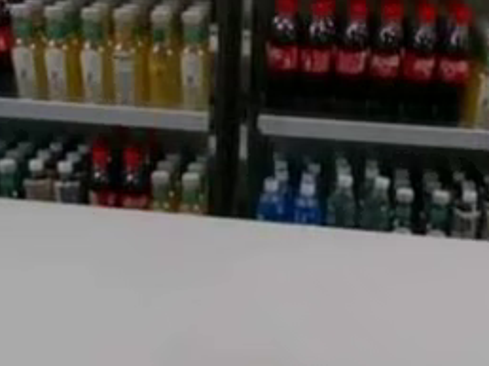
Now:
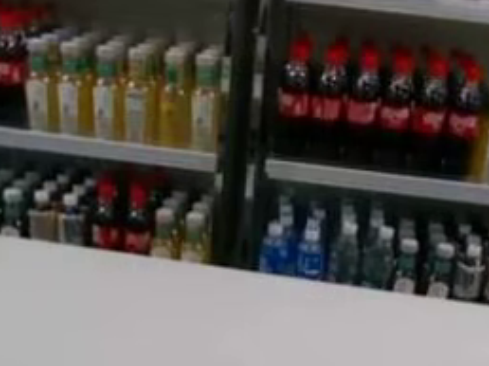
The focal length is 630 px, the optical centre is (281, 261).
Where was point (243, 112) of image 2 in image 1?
[233, 71]
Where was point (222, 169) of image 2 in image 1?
[215, 130]
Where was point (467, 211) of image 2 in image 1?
[460, 157]
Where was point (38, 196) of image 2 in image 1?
[33, 165]
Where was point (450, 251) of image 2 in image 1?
[445, 198]
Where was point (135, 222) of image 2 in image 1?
[131, 186]
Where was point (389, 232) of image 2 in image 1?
[384, 182]
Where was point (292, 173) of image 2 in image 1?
[285, 128]
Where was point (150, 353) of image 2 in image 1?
[159, 302]
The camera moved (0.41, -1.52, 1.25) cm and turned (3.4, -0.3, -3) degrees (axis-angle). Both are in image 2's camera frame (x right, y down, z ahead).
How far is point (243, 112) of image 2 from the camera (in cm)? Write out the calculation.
Same point in image 1: (233, 71)
Lens distortion: small
Corrected for the turn = (233, 71) rotated by (-3.4, 0.3, 3) degrees = (246, 109)
Disparity in x = 246 - 243 = 3 px, too small to triangulate
Depth by eye ~ 122.9 cm
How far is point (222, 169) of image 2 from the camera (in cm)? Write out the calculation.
Same point in image 1: (215, 130)
Lens distortion: small
Corrected for the turn = (215, 130) rotated by (-3.4, 0.3, 3) degrees = (225, 165)
Disparity in y = 165 - 169 = -4 px, too small to triangulate
Depth by eye ~ 125.7 cm
